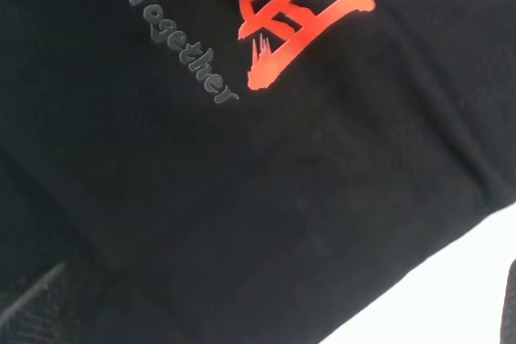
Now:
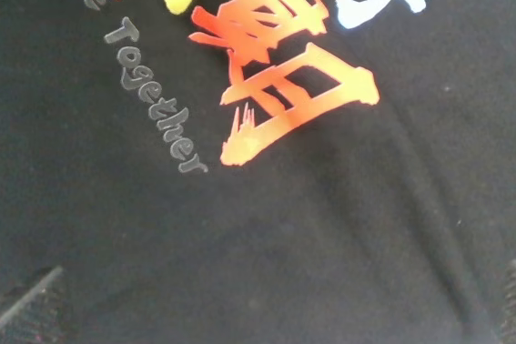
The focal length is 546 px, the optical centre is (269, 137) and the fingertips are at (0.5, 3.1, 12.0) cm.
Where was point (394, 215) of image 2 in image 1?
[404, 106]
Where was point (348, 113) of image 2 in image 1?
[349, 23]
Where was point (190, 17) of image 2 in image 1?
out of view
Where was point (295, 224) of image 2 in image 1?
[322, 130]
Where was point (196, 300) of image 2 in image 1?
[251, 212]
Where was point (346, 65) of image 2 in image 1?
out of view
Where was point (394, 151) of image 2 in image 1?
[395, 51]
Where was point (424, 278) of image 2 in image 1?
[441, 155]
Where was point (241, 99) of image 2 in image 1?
[255, 31]
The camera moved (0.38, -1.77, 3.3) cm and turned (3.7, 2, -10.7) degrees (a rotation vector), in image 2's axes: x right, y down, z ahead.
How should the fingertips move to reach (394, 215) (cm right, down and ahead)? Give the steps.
Match in image 1: (404, 106)
Lens distortion: small
Without the rotation = (404, 106) rotated by (-3.7, -2, 10.7) degrees = (384, 165)
Disparity in y = 165 − 215 = -50 px
Pixels from centre = 165 − 137 = 28 px
Depth = (focal length × move down − pixels from centre × move ahead) / disparity = (546 × (-1.77) − 28 × 3.3) / (-50) = (-966.42 − 92.4) / (-50) = -1058.82 / (-50) = 21.2 cm
Right of the camera = (x − centre x) × depth / focal length = (394 − 269) × 21.2 / 546 = 4.9 cm
Down from the camera = (y − centre y) × depth / focal length = (215 − 137) × 21.2 / 546 = 3.0 cm
Offset = (right, down, depth) − fingertips = (4.9, 3.0, 21.2) − (0.5, 3.1, 12.0) = (4.4, -0.1, 9.2) cm
Would closing now pinch that exact spot? no
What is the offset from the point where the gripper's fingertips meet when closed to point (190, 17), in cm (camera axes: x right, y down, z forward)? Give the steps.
Match in image 1: out of view, so can't triangulate
Estimated depth ≈ 21.5 cm
Right of the camera = (x − centre x) × depth / focal length = (190 − 269) × 21.5 / 546 = -3.1 cm
Down from the camera = (y − centre y) × depth / focal length = (17 − 137) × 21.5 / 546 = -4.7 cm
Offset = (right, down, depth) − fingertips = (-3.1, -4.7, 21.5) − (0.5, 3.1, 12.0) = (-3.6, -7.8, 9.5) cm
Would closing now pinch that exact spot? no
